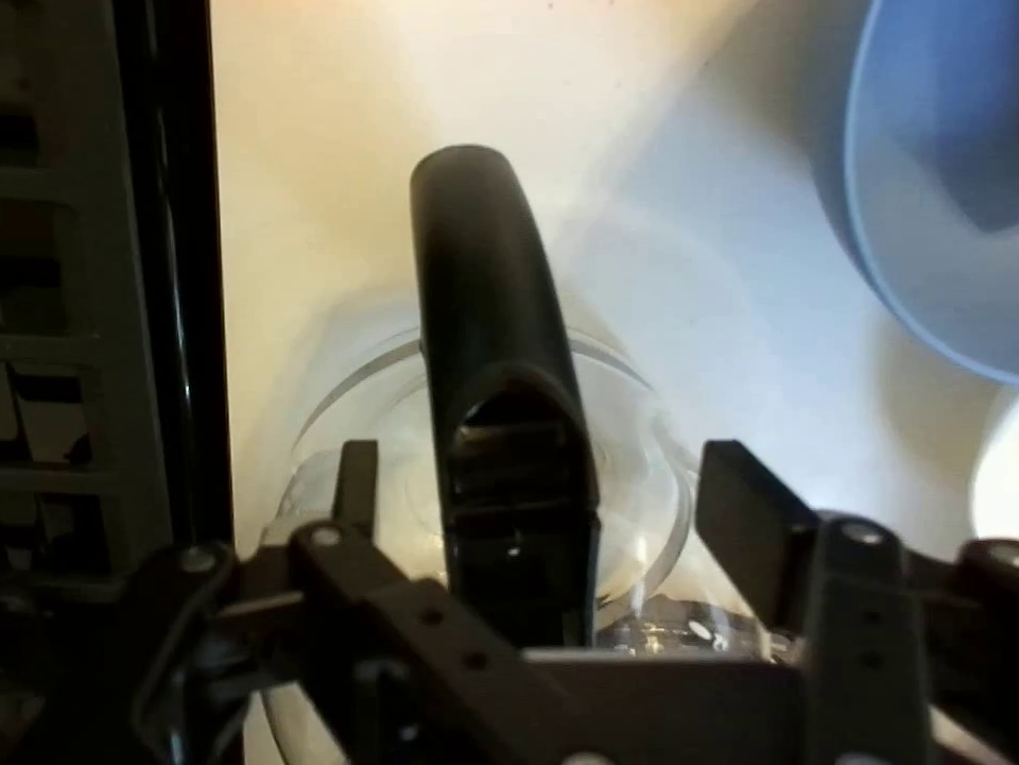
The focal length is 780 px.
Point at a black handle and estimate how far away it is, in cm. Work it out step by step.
Location: (499, 308)
Edge pixels: (431, 405), (578, 389)
Span in the image = √((578 - 431)² + (405 - 389)²) = 148 px
Actual span ≈ 2.7 cm
Distance from the camera = focal length · actual span / span in the image = 780 · 2.7 / 148 = 14.2 cm
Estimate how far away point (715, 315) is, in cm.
26.6
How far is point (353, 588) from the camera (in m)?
0.104
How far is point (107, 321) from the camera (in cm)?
23.2
